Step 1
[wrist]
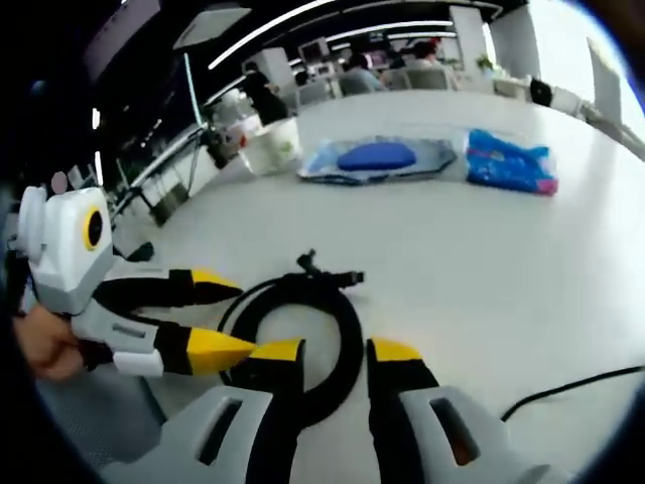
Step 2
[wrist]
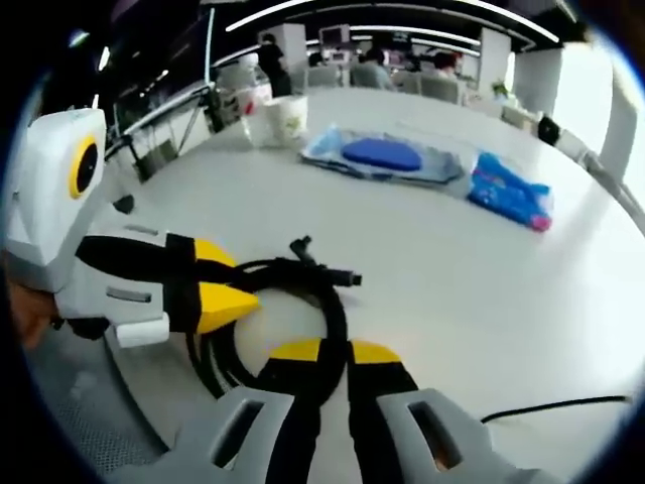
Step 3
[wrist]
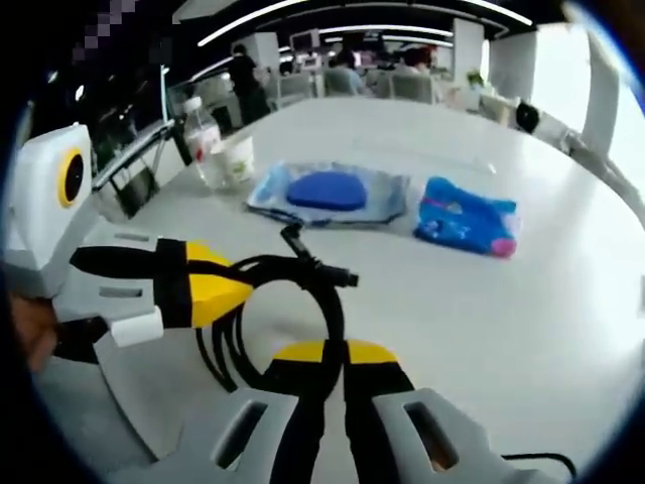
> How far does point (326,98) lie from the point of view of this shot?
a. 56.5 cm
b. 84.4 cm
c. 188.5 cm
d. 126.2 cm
b
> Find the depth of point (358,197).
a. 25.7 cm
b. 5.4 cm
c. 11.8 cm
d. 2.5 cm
a
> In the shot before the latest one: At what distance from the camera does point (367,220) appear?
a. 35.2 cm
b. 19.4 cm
b
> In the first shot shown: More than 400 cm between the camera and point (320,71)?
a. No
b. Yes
a
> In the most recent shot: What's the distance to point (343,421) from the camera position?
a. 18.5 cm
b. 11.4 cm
b
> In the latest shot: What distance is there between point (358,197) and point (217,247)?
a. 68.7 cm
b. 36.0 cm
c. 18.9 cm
c
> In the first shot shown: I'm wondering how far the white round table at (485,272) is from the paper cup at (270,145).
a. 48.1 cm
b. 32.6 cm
b
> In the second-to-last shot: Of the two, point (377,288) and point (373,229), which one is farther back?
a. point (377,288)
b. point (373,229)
b
